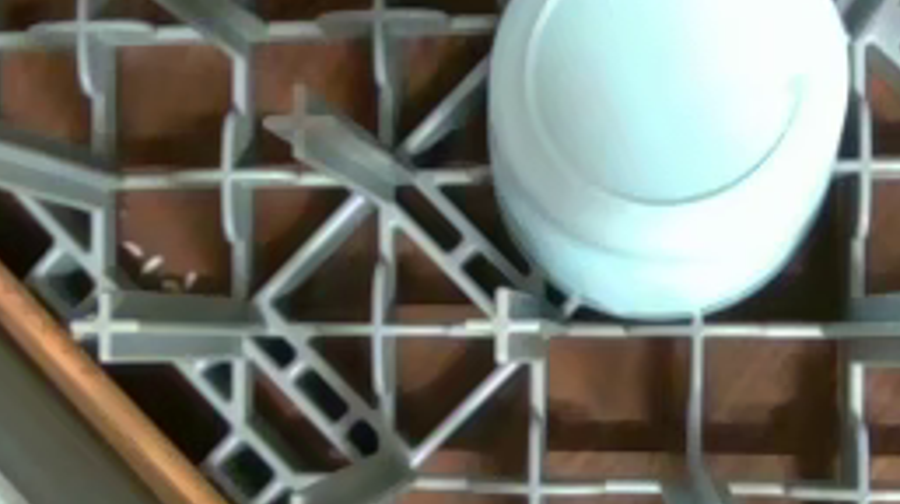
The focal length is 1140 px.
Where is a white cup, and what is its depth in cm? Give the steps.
Location: (670, 92)
Endpoints: (492, 110), (845, 110)
Apparent size = 845 − 492 = 353 px
Physical size ≈ 5.6 cm
Distance = focal length × physical size / apparent size = 1140 × 5.6 / 353 = 18.1 cm
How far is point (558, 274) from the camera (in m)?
0.241
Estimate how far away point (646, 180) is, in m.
0.179
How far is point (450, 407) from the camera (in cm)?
29.0
